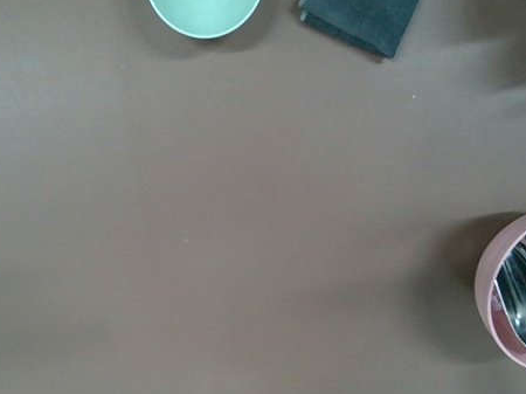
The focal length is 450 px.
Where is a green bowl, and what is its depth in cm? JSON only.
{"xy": [203, 7], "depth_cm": 48.2}
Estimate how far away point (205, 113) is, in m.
0.523
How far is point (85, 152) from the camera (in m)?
0.535
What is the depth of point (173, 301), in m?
0.585
